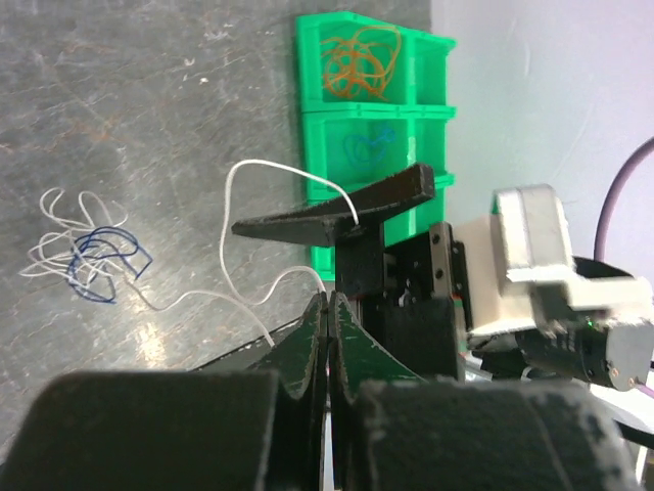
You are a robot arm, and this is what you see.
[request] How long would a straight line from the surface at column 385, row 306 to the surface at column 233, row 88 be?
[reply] 0.382 meters
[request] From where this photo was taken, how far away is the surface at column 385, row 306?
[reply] 0.243 meters
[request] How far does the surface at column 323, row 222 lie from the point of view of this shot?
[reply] 0.234 meters
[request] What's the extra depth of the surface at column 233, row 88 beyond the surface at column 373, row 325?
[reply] 0.254 meters
